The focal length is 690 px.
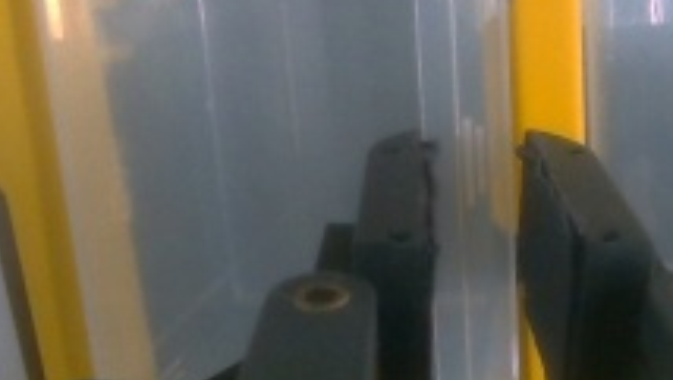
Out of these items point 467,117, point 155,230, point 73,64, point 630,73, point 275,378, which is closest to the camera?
point 275,378

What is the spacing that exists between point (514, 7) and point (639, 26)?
7.3 centimetres

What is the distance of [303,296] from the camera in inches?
2.74

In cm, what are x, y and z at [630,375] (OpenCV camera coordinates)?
(3.1, 2.0, 7.1)

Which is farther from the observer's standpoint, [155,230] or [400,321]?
[155,230]

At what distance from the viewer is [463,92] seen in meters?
0.088

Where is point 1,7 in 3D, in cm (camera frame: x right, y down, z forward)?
(-6.0, -3.3, 12.8)

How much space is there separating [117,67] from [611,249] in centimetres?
9.3

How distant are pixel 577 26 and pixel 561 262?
5.5 centimetres

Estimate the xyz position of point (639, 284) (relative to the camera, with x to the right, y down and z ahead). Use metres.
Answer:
(0.031, 0.010, 0.068)

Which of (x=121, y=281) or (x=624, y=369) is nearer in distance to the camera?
(x=624, y=369)

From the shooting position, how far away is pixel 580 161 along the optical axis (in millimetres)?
86

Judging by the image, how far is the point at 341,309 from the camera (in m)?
0.068

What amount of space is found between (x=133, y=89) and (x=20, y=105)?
22 millimetres

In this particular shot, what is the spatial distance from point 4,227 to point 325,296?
0.352 feet

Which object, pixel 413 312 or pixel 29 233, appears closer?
pixel 413 312

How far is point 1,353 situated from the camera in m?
0.154

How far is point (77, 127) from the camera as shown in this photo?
4.77 inches

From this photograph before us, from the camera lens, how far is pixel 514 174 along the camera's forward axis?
90 mm

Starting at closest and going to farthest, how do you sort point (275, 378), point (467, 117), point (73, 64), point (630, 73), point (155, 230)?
point (275, 378) < point (467, 117) < point (73, 64) < point (155, 230) < point (630, 73)

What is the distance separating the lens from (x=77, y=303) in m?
0.132

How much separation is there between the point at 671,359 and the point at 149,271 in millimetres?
104

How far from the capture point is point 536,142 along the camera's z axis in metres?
0.090
